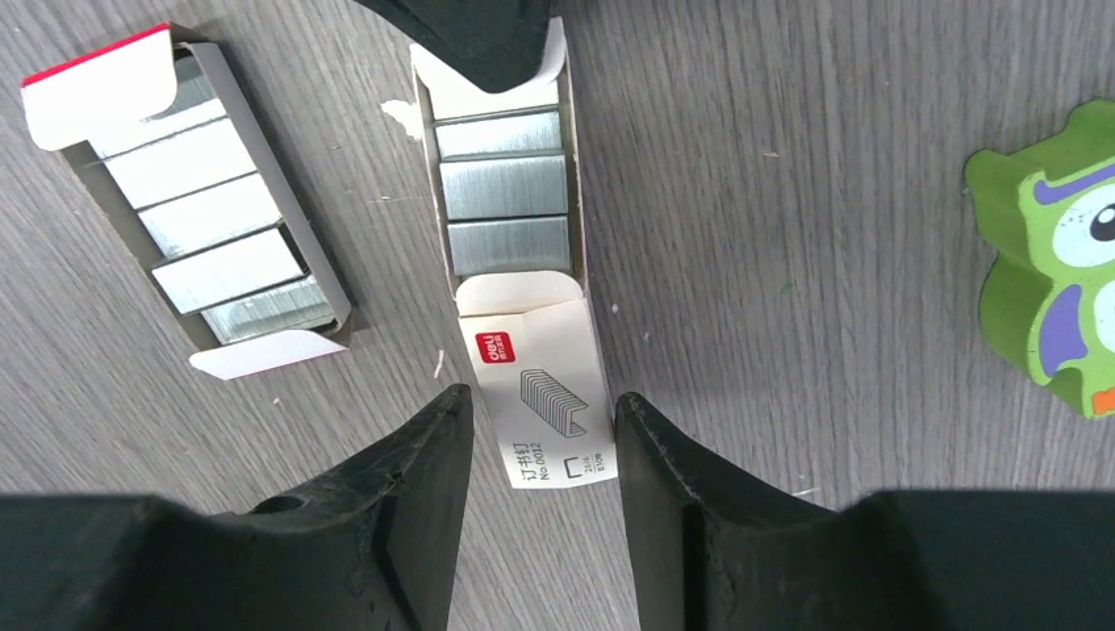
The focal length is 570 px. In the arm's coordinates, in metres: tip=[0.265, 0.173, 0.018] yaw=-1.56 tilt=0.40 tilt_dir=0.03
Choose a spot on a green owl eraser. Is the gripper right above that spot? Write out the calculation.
Green owl eraser: at (1043, 189)
Going straight down, the gripper lands at: (539, 391)
Gap right in the image ≈ 0.099 m
Gap up in the image ≈ 0.057 m
Image right, in the arm's axes = (cos(yaw), sin(yaw)) = (cos(-1.56), sin(-1.56)) = (0.011, -1.000)
Image up, in the arm's axes = (-sin(yaw), cos(yaw)) = (1.000, 0.011)
Move = gap right × image right + gap up × image up = 0.099 × (0.011, -1.000) + 0.057 × (1.000, 0.011) = (0.058, -0.098) m
New position = tip + move = (0.265, 0.173) + (0.058, -0.098) = (0.323, 0.075) m
Length of the move = √(0.058² + (-0.098)²) = 0.114 m
Lined up (within 0.02 m)? 0.114 ≥ 0.02, so no
